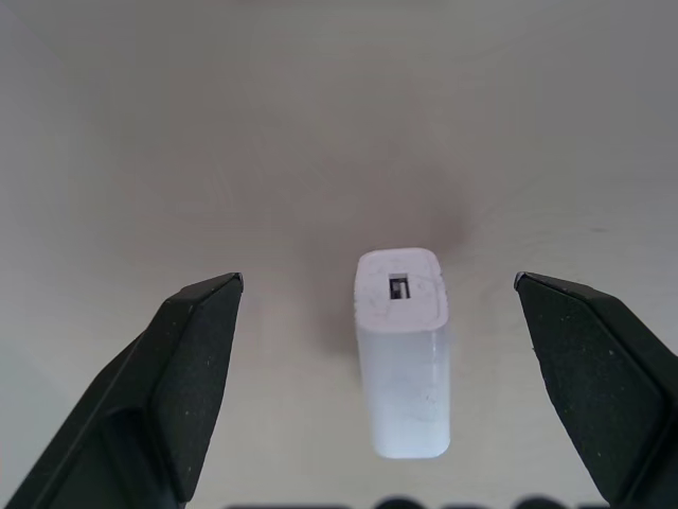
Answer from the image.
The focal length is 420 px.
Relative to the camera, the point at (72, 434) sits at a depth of 5.6 centimetres.
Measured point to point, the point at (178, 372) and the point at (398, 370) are 5.8 centimetres apart.
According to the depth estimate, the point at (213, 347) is 8.2 centimetres from the camera.
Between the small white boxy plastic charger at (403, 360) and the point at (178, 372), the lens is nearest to the point at (178, 372).
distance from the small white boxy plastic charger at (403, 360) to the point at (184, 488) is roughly 5.6 centimetres
